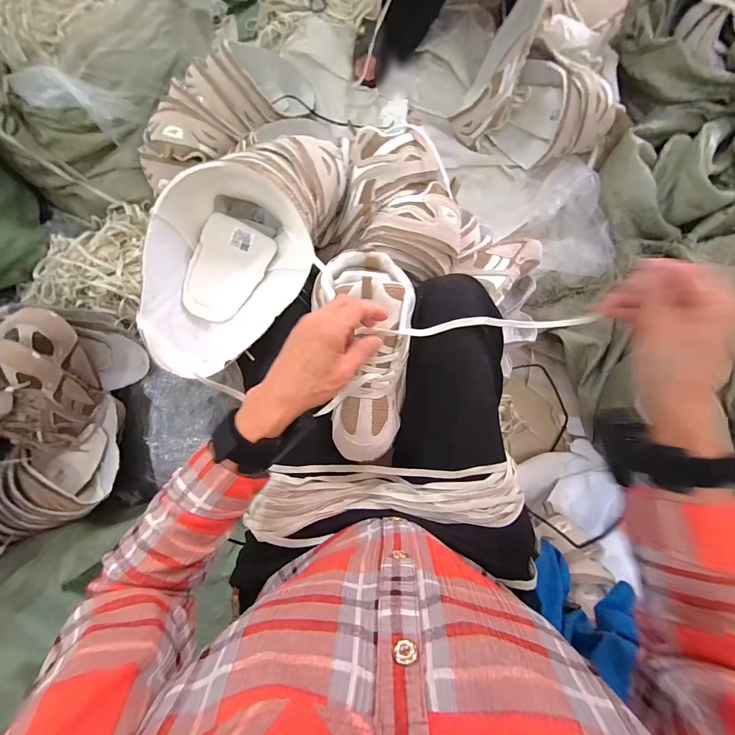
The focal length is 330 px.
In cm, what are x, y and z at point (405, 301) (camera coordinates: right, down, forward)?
(4.1, -7.2, 35.6)

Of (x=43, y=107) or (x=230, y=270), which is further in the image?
(x=43, y=107)

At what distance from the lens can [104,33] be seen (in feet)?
2.309

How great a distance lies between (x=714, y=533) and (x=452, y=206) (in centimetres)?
42.7

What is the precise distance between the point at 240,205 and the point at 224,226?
3.85 inches

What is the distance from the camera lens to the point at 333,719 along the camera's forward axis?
0.148 metres

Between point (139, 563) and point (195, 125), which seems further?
point (195, 125)

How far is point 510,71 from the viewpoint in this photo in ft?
2.190

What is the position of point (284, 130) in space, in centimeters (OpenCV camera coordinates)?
(-19.2, -54.8, 75.8)

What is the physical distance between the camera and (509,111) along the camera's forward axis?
0.741 meters

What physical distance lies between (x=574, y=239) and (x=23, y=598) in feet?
4.296

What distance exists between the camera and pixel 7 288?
28.55 inches

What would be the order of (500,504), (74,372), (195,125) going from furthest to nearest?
1. (195,125)
2. (74,372)
3. (500,504)

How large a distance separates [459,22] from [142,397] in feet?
3.607

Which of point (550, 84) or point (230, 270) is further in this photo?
point (550, 84)

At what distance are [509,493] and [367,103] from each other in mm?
978

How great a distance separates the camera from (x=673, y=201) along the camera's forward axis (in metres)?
0.637

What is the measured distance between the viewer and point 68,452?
630mm

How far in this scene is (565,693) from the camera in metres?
0.152

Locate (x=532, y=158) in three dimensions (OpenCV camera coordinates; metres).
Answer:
(0.392, -0.496, 0.779)

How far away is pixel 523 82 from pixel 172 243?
0.807 metres

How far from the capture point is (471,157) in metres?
0.813

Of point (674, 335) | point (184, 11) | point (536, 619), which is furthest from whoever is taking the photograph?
point (184, 11)
